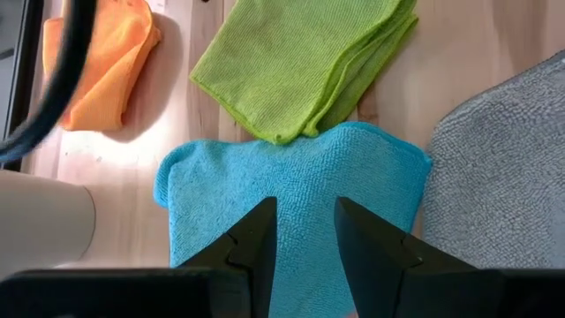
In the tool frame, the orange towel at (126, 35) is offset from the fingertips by 7.3 inches to the left, 3.1 inches up and 9.7 inches forward.
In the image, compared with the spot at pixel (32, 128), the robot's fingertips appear lower.
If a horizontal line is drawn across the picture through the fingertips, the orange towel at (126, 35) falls above it.
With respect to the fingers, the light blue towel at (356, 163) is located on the right.
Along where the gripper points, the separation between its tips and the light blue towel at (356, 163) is 2.4 inches.
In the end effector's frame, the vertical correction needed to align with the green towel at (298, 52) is 2.3 inches up.
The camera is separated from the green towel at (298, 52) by 8.4 inches.
